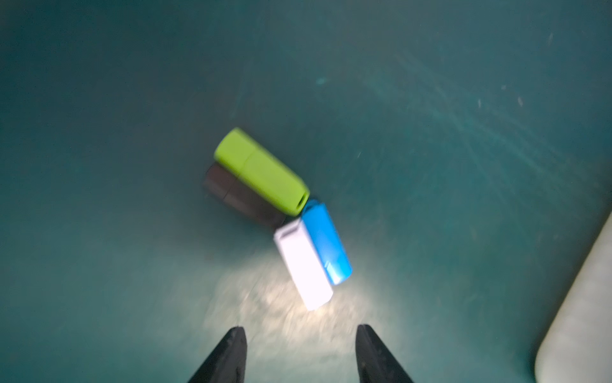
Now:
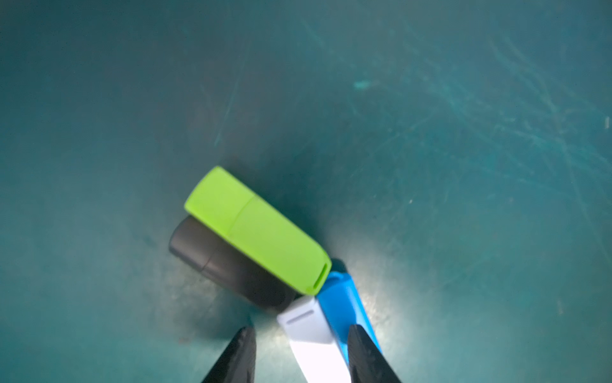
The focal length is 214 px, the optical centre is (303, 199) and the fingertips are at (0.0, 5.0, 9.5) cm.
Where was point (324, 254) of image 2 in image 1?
[304, 186]
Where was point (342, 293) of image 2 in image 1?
[318, 214]
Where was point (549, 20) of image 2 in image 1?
[431, 43]
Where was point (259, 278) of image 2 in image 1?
[260, 204]
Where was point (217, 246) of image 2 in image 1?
[233, 182]
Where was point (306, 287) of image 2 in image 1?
[291, 207]
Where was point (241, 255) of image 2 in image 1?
[248, 188]
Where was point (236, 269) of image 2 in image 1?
[245, 198]
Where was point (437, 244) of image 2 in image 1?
[379, 185]
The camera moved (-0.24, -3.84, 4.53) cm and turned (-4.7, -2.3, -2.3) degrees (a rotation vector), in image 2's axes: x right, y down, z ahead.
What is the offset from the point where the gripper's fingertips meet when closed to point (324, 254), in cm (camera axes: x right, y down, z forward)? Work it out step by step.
In image 1: (304, 186)
Lens distortion: small
Corrected for the turn = (304, 186) rotated by (4.7, 2.3, 2.3) degrees = (314, 168)
Disparity in y = 168 - 254 = -86 px
Pixels from centre = 168 - 199 = -31 px
Depth = (focal length * move down - pixels from centre * move ahead) / disparity = (214 * (-3.84) - (-31) * 4.53) / (-86) = (-821.76 - (-140.43)) / (-86) = -681.33 / (-86) = 7.9 cm
Right of the camera = (x - centre x) * depth / focal length = (324 - 303) * 7.9 / 214 = 0.8 cm
Down from the camera = (y - centre y) * depth / focal length = (254 - 199) * 7.9 / 214 = 2.0 cm
Offset = (right, down, depth) - fingertips = (0.8, 2.0, 7.9) - (0.0, 5.0, 9.5) = (0.8, -3.0, -1.6) cm
Between the fingers? no
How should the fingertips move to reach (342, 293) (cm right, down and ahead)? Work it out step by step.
In image 1: (318, 214)
Lens distortion: small
Corrected for the turn = (318, 214) rotated by (4.7, 2.3, 2.3) degrees = (326, 197)
Disparity in y = 197 - 293 = -96 px
Pixels from centre = 197 - 199 = -2 px
Depth = (focal length * move down - pixels from centre * move ahead) / disparity = (214 * (-3.84) - (-2) * 4.53) / (-96) = (-821.76 - (-9.06)) / (-96) = -812.7 / (-96) = 8.5 cm
Right of the camera ≈ 1.6 cm
Down from the camera ≈ 3.5 cm
Offset = (right, down, depth) - fingertips = (1.6, 3.5, 8.5) - (0.0, 5.0, 9.5) = (1.6, -1.5, -1.0) cm
Between the fingers? no
